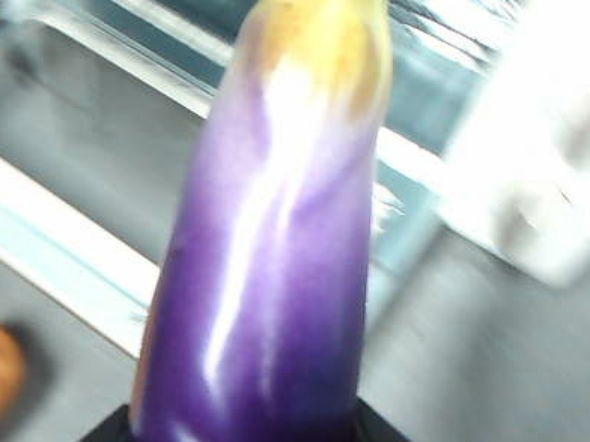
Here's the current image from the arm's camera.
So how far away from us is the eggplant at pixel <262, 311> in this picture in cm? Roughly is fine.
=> 9 cm
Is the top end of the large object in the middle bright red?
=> No, its top end is yellow, not bright red.
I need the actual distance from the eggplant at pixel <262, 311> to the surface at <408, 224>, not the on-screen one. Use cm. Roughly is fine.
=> 31 cm
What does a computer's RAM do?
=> RAM temporarily holds the data and programs a computer is using so it can reach them quickly.
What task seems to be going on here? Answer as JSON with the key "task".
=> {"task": "A gripper seems to be picking up or moving a toy-like eggplant."}
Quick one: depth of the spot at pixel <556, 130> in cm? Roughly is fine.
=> 28 cm
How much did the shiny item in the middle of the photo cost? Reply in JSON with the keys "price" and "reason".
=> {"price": null, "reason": "A photo can't show what the item cost, and no price tag is visible."}
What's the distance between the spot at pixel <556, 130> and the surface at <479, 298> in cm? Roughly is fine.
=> 13 cm
